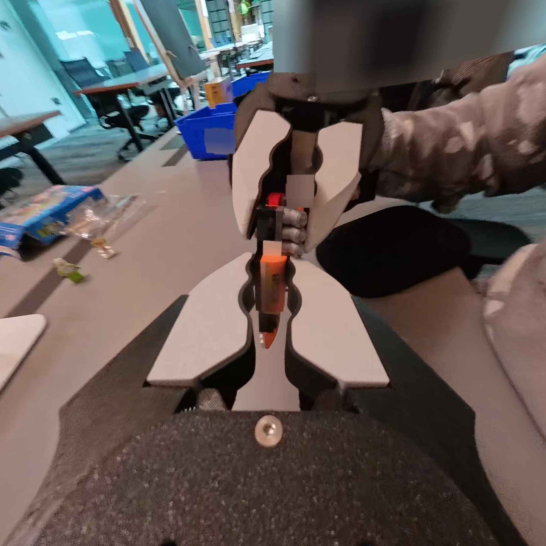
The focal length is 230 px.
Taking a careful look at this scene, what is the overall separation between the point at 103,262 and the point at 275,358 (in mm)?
342

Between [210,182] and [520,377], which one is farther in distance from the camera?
[210,182]

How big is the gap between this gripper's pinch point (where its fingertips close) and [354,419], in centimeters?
10.3

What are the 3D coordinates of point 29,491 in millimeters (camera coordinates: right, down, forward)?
(-196, 176, 184)

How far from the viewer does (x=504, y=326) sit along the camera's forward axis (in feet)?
0.66

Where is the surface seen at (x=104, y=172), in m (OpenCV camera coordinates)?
(-2.064, -1.226, 2.801)

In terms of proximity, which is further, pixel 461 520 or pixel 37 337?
pixel 37 337

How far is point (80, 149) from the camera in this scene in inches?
147.52

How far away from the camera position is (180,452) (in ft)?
0.15

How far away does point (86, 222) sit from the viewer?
0.45 metres

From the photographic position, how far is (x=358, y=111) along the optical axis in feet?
0.50

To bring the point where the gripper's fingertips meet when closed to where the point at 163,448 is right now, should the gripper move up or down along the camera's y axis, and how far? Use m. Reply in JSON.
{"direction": "down", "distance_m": 0.044}

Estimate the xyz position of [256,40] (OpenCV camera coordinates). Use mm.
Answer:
(-336, -4781, 4706)

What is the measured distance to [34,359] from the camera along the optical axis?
0.27 m

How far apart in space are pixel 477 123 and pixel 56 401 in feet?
1.79

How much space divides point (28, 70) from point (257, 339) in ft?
22.11

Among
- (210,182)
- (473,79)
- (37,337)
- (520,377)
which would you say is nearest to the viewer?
(520,377)

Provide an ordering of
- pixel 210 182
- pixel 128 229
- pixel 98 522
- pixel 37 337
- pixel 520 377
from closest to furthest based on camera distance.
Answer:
pixel 98 522
pixel 520 377
pixel 37 337
pixel 128 229
pixel 210 182

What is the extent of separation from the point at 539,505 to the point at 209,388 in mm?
231

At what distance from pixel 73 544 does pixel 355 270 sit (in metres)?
0.28

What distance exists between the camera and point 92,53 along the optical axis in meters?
4.52

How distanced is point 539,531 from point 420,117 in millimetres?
345

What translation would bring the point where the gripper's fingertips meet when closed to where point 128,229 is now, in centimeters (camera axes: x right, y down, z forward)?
(-27.9, -7.5, 30.2)

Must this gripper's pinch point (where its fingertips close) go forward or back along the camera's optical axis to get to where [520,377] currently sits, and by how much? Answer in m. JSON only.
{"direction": "forward", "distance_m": 0.034}

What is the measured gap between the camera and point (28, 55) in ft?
13.22

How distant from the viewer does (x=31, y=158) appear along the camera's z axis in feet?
5.63

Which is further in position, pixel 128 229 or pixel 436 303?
pixel 128 229
